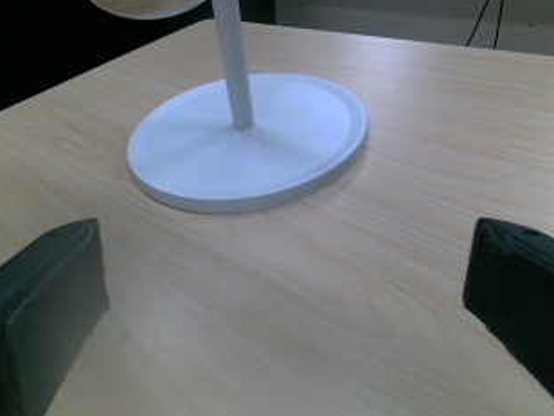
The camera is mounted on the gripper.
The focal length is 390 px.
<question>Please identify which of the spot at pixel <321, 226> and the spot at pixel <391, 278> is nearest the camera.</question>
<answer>spot at pixel <391, 278></answer>
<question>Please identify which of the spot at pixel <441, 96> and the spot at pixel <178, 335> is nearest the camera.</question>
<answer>spot at pixel <178, 335></answer>
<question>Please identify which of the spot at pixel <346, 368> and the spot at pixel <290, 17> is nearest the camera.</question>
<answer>spot at pixel <346, 368></answer>
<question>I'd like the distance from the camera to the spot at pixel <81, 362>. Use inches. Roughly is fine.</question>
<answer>8</answer>
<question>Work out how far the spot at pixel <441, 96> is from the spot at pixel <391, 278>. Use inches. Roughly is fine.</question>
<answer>9</answer>
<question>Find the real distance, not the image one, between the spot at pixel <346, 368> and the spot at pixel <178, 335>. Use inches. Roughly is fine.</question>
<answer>3</answer>
